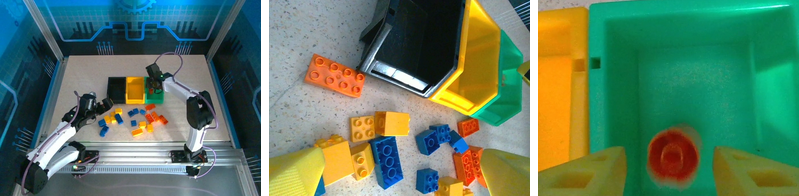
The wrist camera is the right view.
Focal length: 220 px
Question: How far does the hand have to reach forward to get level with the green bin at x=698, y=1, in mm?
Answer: 57 mm.

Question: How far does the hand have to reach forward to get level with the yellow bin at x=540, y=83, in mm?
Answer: 112 mm.

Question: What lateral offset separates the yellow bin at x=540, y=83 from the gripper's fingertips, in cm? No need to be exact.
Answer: Left 12 cm.

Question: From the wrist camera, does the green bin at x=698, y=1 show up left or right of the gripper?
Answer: Right.

